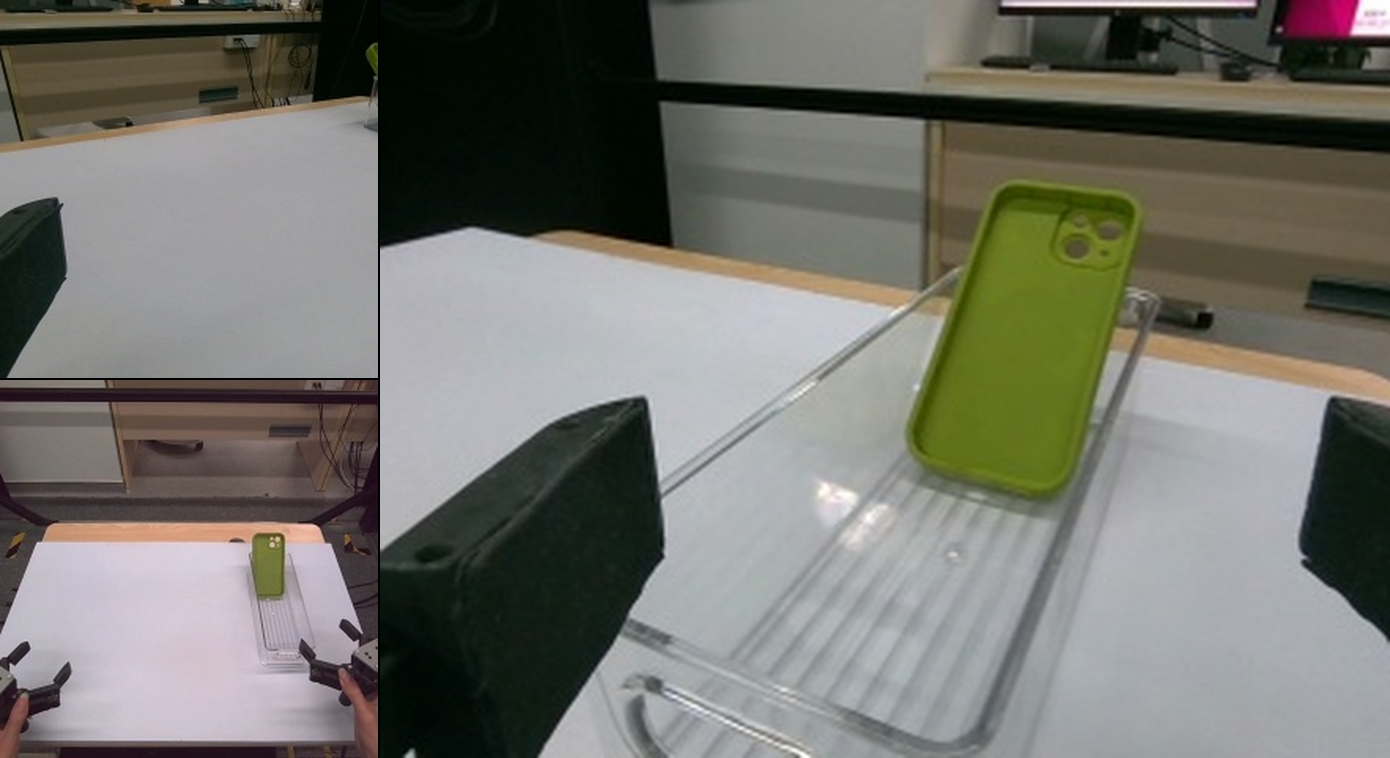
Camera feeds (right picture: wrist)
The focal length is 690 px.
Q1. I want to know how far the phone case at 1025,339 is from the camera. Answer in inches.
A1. 12.3 inches from the camera.

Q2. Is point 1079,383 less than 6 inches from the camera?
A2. nope

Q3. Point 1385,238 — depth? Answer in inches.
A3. 46.3 inches, roughly.

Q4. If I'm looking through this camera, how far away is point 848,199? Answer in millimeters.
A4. Depth: 1654 millimeters.

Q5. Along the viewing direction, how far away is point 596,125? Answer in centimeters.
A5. Close to 154.0 centimeters.

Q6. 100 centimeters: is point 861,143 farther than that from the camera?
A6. yep

